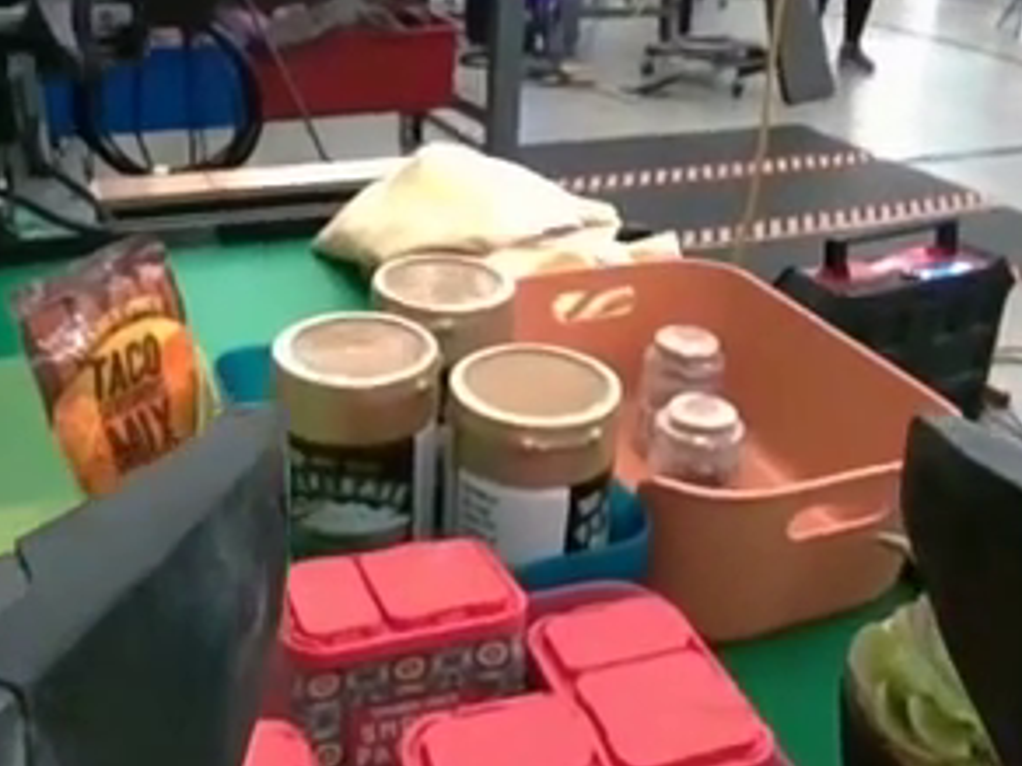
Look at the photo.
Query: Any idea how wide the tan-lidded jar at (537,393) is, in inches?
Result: Looks like 2.1 in.
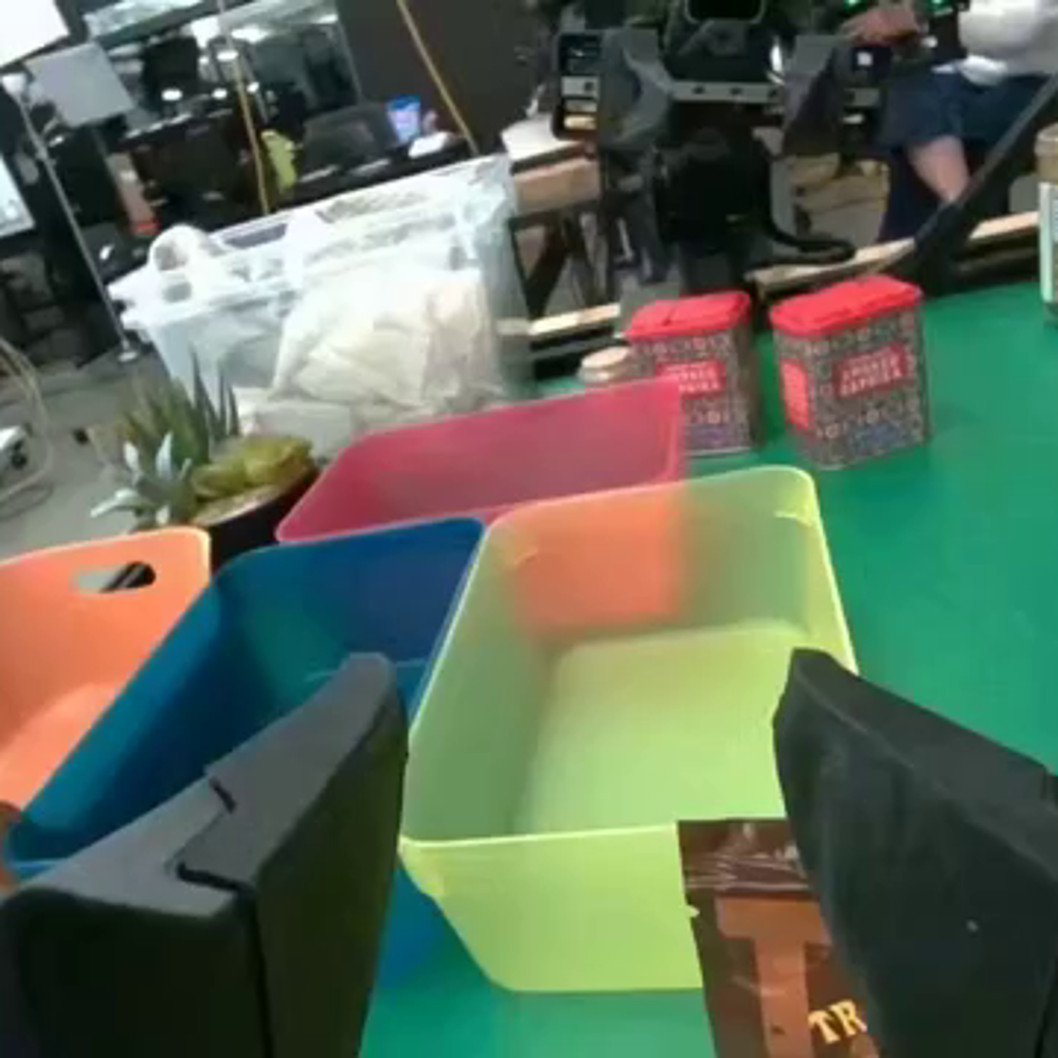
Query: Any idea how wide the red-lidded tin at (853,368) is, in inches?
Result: Looks like 3.0 in.
